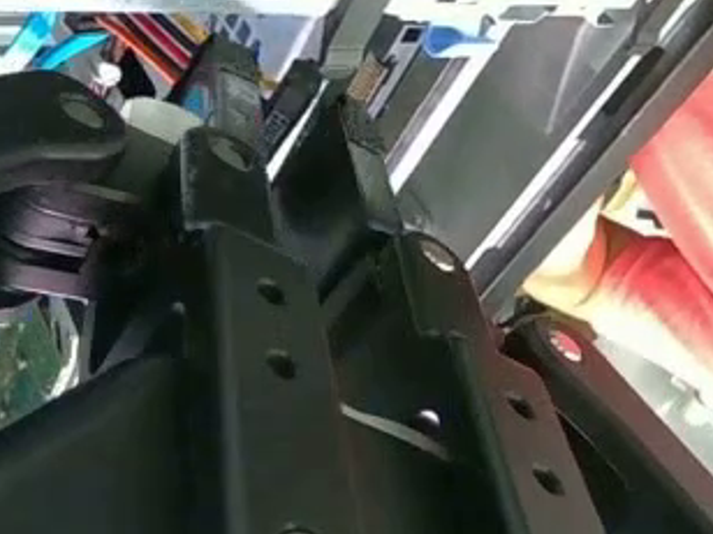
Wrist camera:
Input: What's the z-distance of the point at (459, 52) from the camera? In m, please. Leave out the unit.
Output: 0.200
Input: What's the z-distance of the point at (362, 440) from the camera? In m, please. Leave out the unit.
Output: 0.095
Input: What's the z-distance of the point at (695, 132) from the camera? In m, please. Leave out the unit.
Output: 0.787
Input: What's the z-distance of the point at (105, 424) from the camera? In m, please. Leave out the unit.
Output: 0.079
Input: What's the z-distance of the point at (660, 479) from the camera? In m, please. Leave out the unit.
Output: 0.117
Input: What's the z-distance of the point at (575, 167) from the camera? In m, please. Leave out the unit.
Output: 0.262
